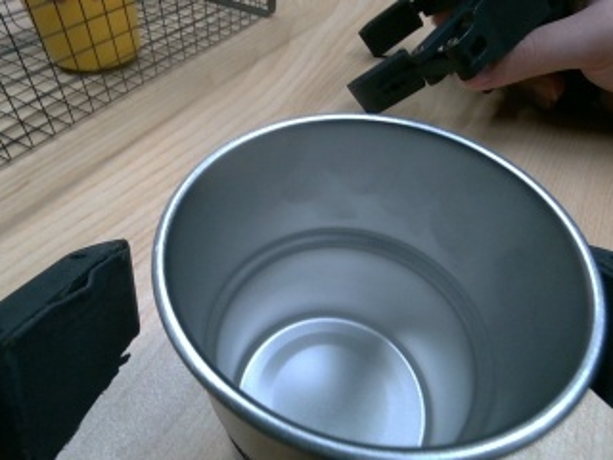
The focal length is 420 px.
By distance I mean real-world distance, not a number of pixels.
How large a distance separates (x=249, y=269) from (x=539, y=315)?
71 mm

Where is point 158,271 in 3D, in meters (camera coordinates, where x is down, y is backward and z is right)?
(0.007, -0.069, -0.025)

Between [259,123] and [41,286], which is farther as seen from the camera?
[259,123]

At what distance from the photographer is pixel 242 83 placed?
27.6 cm

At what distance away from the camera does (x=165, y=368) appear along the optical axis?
14.3 centimetres

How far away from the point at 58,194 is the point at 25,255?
0.123 feet

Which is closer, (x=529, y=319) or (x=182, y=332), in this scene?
(x=182, y=332)

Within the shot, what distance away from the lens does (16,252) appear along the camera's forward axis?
17.3 centimetres

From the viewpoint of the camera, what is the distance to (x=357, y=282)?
0.135 meters

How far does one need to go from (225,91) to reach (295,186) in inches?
7.21

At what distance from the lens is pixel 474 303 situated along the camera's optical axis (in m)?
0.110

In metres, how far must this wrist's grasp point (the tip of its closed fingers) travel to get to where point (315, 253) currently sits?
0.015

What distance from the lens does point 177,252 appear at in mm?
79

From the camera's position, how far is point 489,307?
0.104m

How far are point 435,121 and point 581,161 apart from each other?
0.084 meters

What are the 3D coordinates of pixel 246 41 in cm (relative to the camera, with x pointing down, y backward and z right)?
(-14.6, -31.9, -4.7)

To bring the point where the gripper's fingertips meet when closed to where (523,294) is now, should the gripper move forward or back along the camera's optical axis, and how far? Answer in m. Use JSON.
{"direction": "back", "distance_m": 0.021}

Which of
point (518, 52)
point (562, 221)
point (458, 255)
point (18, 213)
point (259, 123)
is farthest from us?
point (259, 123)

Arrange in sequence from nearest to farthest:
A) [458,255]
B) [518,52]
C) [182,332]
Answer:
[182,332] < [458,255] < [518,52]

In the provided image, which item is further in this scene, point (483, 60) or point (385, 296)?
point (483, 60)

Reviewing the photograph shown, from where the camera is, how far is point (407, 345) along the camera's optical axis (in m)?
0.139

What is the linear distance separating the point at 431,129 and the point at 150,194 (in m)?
0.147

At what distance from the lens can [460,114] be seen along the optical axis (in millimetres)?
265

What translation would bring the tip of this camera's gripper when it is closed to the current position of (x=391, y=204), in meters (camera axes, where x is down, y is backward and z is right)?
(-0.015, -0.001, 0.016)

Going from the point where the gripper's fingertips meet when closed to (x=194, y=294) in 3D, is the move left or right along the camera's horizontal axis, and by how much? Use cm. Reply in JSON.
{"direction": "left", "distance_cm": 3.2}

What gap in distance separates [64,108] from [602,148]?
1.054 ft

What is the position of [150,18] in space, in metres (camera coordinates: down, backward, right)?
(-0.174, -0.338, -0.129)
